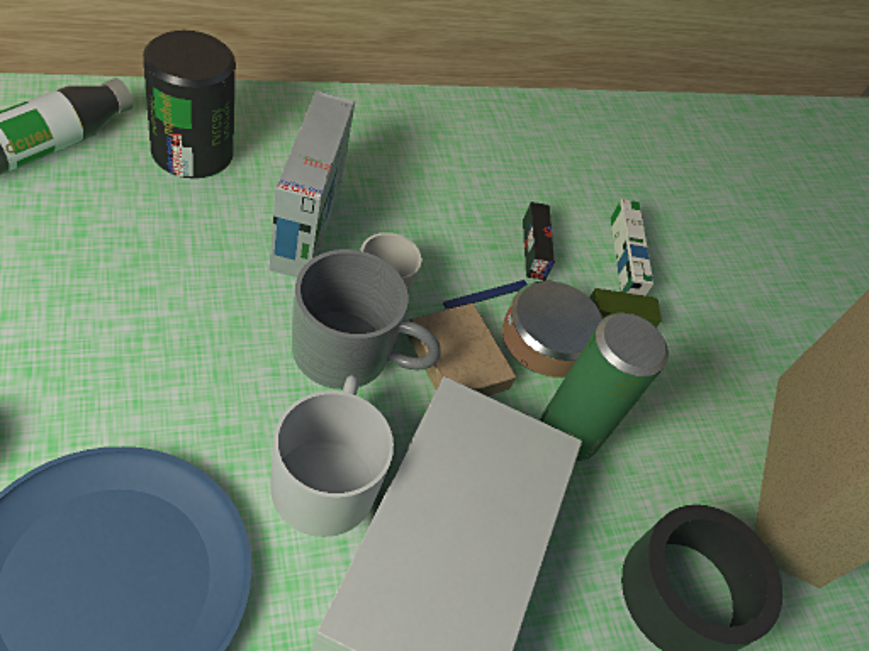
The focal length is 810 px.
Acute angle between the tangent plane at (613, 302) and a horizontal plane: 1 degree
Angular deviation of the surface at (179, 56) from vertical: 90 degrees
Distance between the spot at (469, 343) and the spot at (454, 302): 58 mm
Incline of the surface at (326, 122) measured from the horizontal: 0 degrees
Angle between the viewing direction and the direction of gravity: 39 degrees
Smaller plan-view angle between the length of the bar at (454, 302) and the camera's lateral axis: 27 degrees
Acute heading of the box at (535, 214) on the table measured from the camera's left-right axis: 89 degrees
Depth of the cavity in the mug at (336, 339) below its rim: 73 mm
